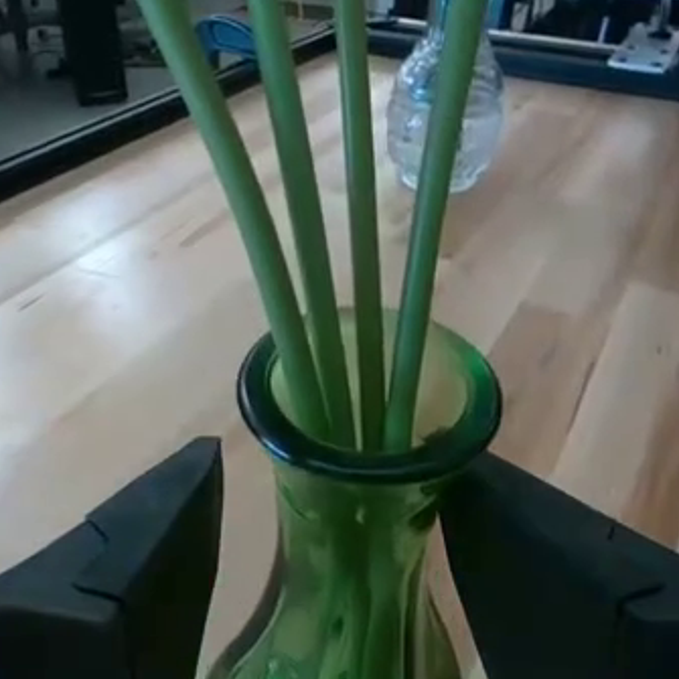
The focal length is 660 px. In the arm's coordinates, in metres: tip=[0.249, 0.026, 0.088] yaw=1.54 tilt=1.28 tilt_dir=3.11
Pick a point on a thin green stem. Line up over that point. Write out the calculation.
Thin green stem: at (307, 400)
Going straight down, the gripper lands at: (338, 473)
Gap right in the image: about -0.006 m
Gap up in the image: about -0.006 m (as if seen from straight overhead; perspective puts the point's pixel above the landing spot)
Image right, in the arm's axes = (cos(yaw), sin(yaw)) = (cos(1.54), sin(1.54)) = (0.031, 1.000)
Image up, in the arm's axes = (-sin(yaw), cos(yaw)) = (-1.000, 0.031)
Move = gap right * image right + gap up * image up = -0.006 * (0.031, 1.000) + (-0.006) * (-1.000, 0.031) = (0.006, -0.006) m
Target = tip + move = (0.249, 0.026) + (0.006, -0.006) = (0.255, 0.020) m
Length of the move = sqrt(0.006^2 + (-0.006)^2) = 0.008 m
Lined up before the move (within 0.02 m)? 0.008 < 0.02, so yes
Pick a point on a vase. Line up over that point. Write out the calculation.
Vase: at (339, 653)
Going straight down, the gripper lands at: (338, 473)
Gap right in the image: about 0.000 m
Gap up in the image: about -0.023 m
Image right, in the arm's axes = (cos(yaw), sin(yaw)) = (cos(1.54), sin(1.54)) = (0.031, 1.000)
Image up, in the arm's axes = (-sin(yaw), cos(yaw)) = (-1.000, 0.031)
Move = gap right * image right + gap up * image up = 0.000 * (0.031, 1.000) + (-0.023) * (-1.000, 0.031) = (0.023, -0.001) m
Target = tip + move = (0.249, 0.026) + (0.023, -0.001) = (0.272, 0.025) m
Length of the move = sqrt(0.023^2 + (-0.001)^2) = 0.023 m
Lined up before the move (within 0.02 m)? 0.023 >= 0.02, so no
